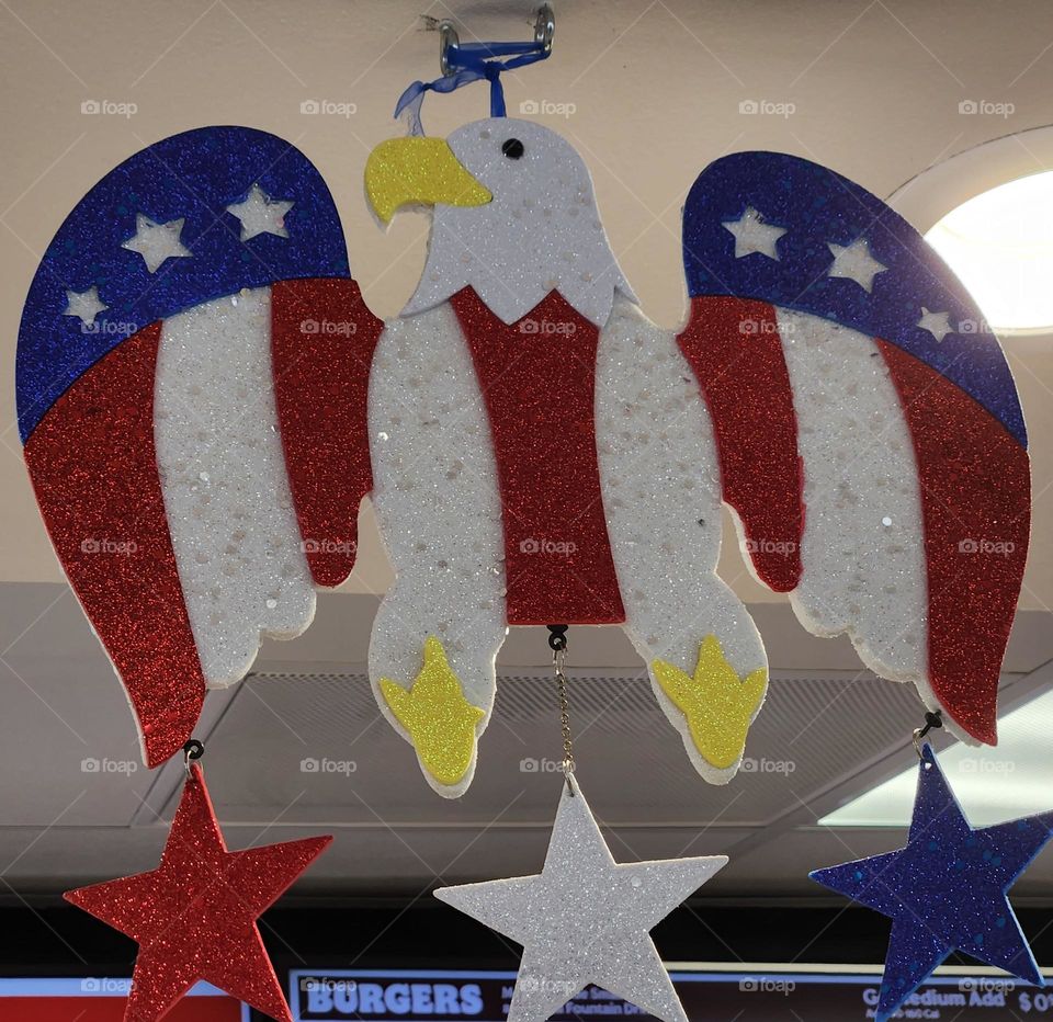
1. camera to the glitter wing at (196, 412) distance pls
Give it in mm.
Approximately 839 mm
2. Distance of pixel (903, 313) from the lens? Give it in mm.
Approximately 880 mm
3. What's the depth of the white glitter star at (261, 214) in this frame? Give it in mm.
Approximately 849 mm
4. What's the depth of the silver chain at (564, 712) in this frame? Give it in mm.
Approximately 867 mm
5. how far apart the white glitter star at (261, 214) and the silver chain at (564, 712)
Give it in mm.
Approximately 218 mm
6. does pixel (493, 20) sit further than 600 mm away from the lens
Yes
